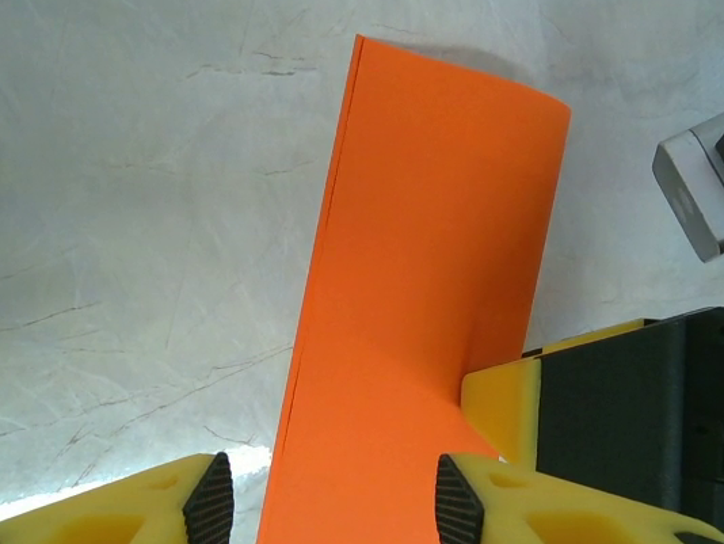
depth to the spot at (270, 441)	16 centimetres
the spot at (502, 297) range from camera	21 centimetres
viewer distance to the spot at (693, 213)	18 centimetres
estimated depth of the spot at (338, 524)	18 centimetres
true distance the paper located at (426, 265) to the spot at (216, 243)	7 centimetres
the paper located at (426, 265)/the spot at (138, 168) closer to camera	the spot at (138, 168)
